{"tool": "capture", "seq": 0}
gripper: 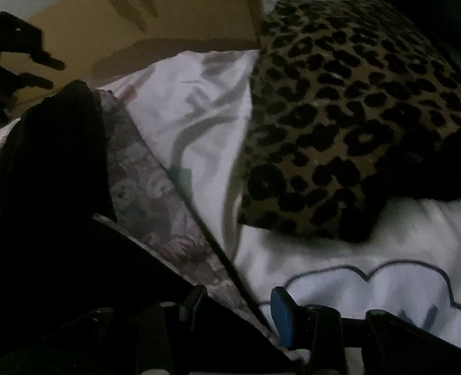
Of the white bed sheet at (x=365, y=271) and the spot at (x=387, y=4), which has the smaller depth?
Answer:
The white bed sheet at (x=365, y=271)
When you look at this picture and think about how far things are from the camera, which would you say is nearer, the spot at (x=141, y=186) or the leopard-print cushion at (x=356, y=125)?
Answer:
The leopard-print cushion at (x=356, y=125)
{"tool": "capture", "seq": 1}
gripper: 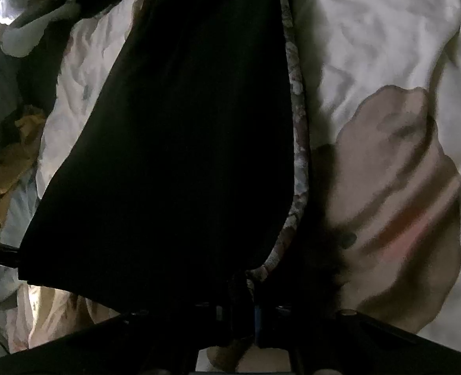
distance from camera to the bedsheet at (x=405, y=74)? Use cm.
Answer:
17.2 centimeters
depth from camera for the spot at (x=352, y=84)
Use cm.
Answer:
19.9 centimeters
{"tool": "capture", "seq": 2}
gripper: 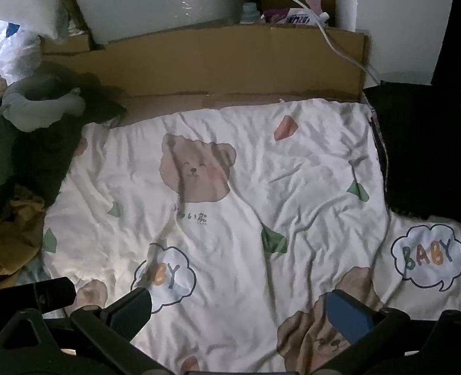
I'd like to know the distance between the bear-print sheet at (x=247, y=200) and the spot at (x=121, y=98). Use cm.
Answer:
64.0 centimeters
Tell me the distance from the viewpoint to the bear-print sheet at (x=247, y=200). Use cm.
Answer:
60.2 centimeters
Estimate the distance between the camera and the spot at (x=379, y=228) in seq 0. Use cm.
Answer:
19.0 centimeters
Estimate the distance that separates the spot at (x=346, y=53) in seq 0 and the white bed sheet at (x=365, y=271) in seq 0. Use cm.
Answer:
17.6 centimeters
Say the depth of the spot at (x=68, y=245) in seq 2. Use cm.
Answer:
60.7 centimeters
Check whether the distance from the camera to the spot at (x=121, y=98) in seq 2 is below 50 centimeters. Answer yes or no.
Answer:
No
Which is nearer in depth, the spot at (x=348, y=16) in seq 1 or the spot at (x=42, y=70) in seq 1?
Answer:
The spot at (x=348, y=16) in seq 1
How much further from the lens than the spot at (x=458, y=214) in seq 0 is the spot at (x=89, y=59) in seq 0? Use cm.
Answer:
36.2 centimeters
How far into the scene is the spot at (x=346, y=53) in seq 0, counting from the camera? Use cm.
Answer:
21.7 centimeters
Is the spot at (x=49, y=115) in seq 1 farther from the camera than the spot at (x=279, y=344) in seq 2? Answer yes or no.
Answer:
Yes
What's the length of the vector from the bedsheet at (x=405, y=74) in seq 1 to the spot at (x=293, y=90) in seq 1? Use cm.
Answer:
8.4 centimeters
